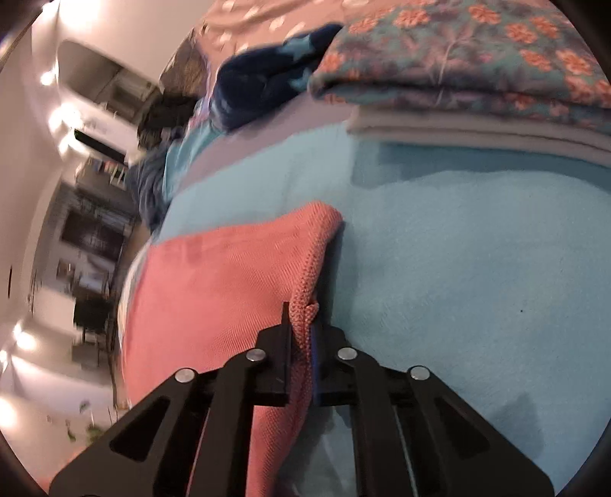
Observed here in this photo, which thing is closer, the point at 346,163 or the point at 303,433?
the point at 303,433

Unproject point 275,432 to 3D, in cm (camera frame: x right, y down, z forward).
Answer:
(-1.4, 9.1, 9.0)

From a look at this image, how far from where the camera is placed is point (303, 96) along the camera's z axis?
9.26 inches

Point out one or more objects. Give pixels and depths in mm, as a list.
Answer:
- starry garment (267, 80): 238 mm

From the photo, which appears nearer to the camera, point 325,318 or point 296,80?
point 325,318

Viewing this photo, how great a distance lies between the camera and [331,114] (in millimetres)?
178

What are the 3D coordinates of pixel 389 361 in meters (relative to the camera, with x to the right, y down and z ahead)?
(0.038, 0.050, 0.091)

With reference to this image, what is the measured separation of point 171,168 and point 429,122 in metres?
0.980

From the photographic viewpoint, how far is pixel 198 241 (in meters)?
0.223

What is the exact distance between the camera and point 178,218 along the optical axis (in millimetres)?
346

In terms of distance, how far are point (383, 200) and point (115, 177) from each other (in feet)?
15.355

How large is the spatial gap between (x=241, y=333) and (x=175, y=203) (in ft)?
1.210

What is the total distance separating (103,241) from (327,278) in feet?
17.345

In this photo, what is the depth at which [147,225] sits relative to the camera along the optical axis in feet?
2.985

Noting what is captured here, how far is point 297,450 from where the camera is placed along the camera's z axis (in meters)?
0.096

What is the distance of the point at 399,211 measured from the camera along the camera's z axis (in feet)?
0.369

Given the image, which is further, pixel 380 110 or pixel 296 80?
pixel 296 80

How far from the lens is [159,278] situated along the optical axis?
0.916ft
